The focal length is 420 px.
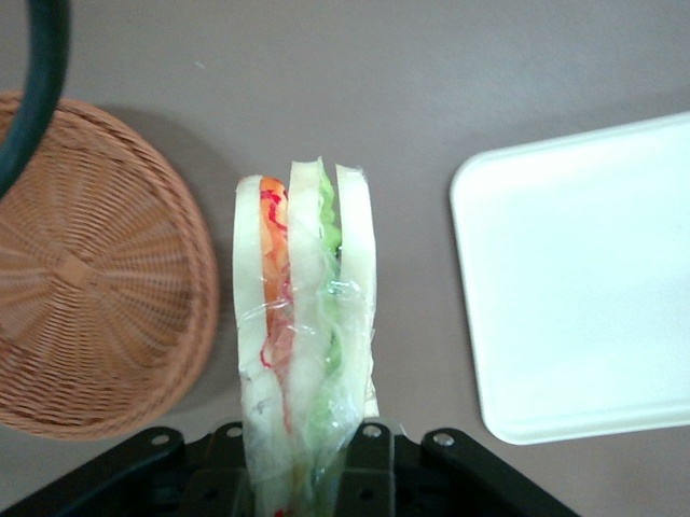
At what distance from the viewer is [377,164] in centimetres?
35.6

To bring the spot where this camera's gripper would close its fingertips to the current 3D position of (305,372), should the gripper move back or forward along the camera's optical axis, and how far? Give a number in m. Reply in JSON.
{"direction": "back", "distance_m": 0.048}

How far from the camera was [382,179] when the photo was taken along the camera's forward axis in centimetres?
35.8

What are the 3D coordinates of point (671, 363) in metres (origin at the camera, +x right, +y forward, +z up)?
(0.285, 0.367, -0.088)

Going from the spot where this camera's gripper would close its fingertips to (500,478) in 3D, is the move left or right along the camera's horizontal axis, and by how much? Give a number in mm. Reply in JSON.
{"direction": "right", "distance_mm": 47}

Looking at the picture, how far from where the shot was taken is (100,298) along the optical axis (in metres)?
0.380

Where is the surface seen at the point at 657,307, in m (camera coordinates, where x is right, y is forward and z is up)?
(0.267, 0.358, -0.037)

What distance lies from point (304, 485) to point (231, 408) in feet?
1.090

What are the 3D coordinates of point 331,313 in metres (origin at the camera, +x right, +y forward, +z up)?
(-0.005, 0.125, -0.015)

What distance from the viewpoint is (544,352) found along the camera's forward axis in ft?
1.220

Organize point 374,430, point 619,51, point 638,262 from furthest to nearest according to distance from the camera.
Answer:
point 638,262
point 619,51
point 374,430

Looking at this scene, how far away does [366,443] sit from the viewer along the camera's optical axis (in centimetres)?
11.0

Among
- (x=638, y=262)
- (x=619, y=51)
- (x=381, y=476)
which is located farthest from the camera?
(x=638, y=262)

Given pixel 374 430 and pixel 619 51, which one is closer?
pixel 374 430

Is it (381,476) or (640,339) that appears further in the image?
(640,339)

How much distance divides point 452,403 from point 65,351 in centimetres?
37.1

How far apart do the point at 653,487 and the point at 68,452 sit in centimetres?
58.3

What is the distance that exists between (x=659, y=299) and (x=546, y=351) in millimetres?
103

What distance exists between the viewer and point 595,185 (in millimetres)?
343

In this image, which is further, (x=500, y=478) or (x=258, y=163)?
(x=258, y=163)

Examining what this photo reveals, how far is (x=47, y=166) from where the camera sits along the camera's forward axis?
0.363 metres

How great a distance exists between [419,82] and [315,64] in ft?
0.287

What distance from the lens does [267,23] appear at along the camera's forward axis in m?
0.341

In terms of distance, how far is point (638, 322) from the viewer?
362 mm

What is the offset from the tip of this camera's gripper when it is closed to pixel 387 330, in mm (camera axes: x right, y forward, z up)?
(49, 221, -8)

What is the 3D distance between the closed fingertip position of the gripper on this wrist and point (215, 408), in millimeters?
287

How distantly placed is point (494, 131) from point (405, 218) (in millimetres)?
101
